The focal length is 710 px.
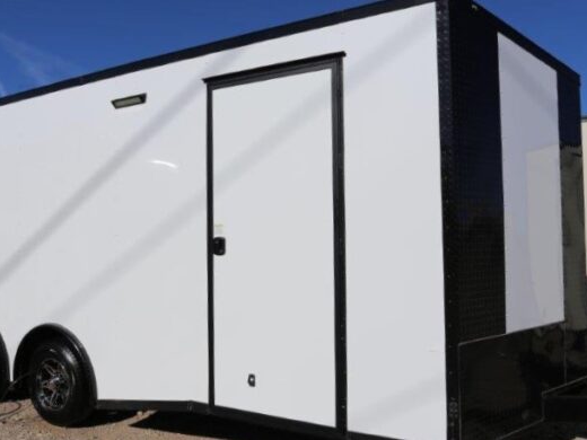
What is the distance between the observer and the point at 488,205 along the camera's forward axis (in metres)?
3.58

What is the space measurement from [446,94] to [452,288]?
90 centimetres

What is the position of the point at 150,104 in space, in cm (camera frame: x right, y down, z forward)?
(-90, -73, 449)

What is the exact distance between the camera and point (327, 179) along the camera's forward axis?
3.67 metres

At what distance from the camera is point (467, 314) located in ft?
11.1

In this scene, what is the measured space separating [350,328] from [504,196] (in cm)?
104

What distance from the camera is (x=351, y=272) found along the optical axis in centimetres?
359

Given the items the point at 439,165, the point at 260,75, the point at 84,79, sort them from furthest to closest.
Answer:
the point at 84,79, the point at 260,75, the point at 439,165

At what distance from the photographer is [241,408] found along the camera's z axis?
3.95m

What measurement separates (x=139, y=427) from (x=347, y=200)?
2.52 meters

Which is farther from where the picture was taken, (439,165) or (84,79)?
(84,79)

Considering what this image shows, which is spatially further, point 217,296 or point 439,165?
point 217,296

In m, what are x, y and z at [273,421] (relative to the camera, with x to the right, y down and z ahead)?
(-0.11, 1.08, 3.81)

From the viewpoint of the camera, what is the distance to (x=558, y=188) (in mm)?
4223

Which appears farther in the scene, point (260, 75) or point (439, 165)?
point (260, 75)

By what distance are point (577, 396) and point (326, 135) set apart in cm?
199

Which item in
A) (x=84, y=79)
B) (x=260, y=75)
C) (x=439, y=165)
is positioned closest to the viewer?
(x=439, y=165)

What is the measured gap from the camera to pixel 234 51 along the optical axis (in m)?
4.03

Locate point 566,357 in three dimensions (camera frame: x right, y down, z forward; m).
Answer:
(1.59, 0.80, 4.22)

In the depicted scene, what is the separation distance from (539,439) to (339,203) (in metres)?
2.35

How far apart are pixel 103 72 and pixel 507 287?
296cm

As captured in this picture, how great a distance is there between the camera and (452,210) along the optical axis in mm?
3332

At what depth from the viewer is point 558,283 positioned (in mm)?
4176
